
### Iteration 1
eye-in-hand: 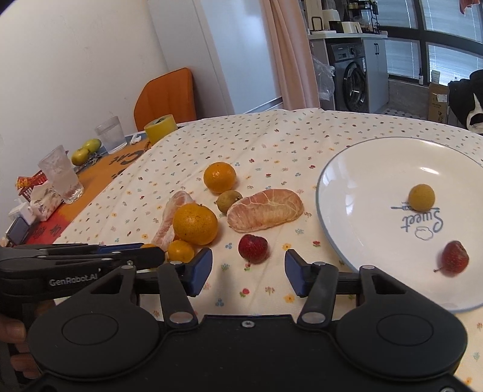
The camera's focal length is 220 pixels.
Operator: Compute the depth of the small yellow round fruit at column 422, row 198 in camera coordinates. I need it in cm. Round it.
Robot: 16 centimetres.
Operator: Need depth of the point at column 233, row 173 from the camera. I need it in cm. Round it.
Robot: 26 centimetres.
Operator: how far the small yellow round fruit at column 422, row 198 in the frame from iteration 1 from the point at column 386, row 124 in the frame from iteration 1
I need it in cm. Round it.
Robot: 22 centimetres.
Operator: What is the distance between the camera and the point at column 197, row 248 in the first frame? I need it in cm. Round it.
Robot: 21 centimetres.

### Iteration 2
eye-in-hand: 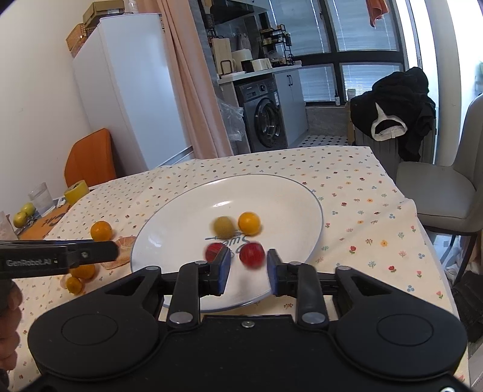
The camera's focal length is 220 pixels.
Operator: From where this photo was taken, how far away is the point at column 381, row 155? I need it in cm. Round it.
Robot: 95 centimetres.
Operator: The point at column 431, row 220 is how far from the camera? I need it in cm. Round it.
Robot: 58 centimetres.
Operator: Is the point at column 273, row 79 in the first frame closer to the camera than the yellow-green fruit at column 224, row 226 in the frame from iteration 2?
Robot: No.

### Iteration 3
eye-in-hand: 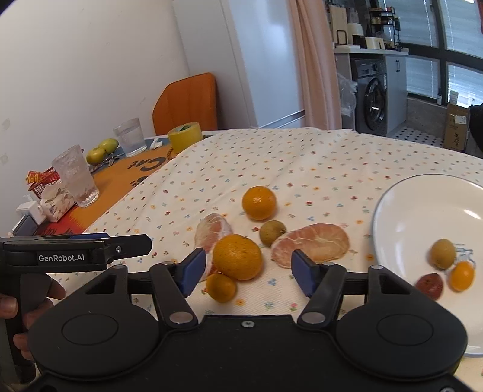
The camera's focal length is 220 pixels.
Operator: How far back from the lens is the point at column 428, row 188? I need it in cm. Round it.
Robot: 19 centimetres.
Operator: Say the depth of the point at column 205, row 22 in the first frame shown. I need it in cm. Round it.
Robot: 71 centimetres.
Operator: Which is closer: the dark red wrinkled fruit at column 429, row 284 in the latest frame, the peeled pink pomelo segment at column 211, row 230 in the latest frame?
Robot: The dark red wrinkled fruit.
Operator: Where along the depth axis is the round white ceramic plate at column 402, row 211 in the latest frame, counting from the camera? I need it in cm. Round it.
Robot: 18 centimetres.
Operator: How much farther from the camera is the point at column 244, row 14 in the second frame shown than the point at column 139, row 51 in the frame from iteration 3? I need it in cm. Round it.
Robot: 78 centimetres.
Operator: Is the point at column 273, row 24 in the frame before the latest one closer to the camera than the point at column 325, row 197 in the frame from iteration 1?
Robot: No.
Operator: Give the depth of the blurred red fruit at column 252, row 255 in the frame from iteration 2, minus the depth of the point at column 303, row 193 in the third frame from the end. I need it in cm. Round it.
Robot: -5 centimetres.
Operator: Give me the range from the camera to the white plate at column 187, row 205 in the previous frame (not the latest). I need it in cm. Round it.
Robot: 29 centimetres.
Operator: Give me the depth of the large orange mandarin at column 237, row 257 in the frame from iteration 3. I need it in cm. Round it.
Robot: 18 centimetres.
